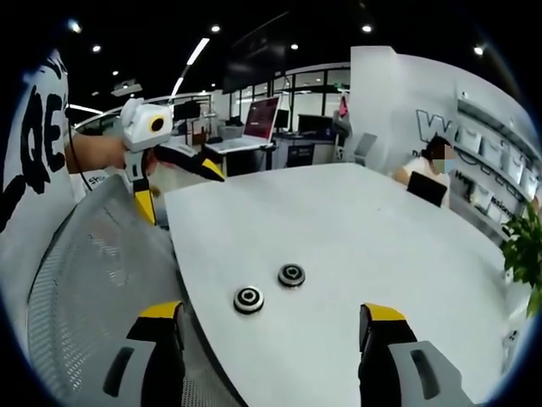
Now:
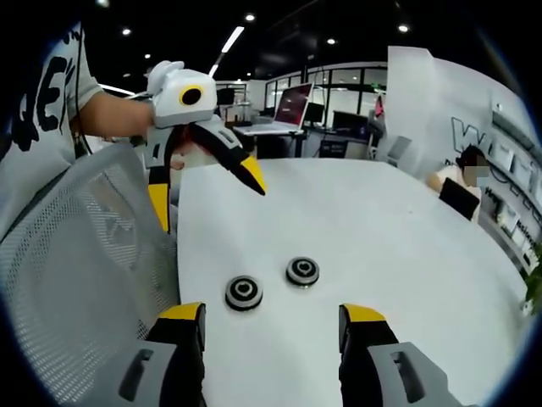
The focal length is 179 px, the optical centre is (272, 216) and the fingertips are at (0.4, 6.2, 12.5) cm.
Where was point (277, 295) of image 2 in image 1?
[274, 298]
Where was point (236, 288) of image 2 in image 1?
[242, 296]
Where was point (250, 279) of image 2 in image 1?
[252, 288]
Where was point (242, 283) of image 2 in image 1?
[247, 292]
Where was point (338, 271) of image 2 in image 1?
[321, 271]
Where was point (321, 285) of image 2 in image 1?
[308, 284]
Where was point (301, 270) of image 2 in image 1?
[290, 275]
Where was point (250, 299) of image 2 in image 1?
[254, 304]
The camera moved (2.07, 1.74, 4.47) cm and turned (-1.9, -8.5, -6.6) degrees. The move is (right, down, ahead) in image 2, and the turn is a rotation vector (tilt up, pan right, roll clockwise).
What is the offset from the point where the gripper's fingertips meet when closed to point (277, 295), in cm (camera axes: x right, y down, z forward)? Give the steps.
Same point in image 1: (274, 298)
Lens distortion: too large to triangulate
Depth by eye ≈ 20.5 cm
Right of the camera ≈ 0.6 cm
Down from the camera ≈ 9.7 cm
From the fingertips = (right, down, depth) - fingertips = (0.6, 9.7, 20.5) - (0.4, 6.2, 12.5) = (0.2, 3.5, 8.0) cm
Is that point where the fingertips would close? no
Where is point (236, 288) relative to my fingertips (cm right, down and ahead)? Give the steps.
Same point in image 1: (242, 296)
Lens distortion: too large to triangulate
Depth by eye ≈ 18.7 cm
Right of the camera ≈ -4.1 cm
Down from the camera ≈ 8.1 cm
From the fingertips = (right, down, depth) - fingertips = (-4.1, 8.1, 18.7) - (0.4, 6.2, 12.5) = (-4.5, 1.9, 6.2) cm
Is that point where the fingertips would close? no
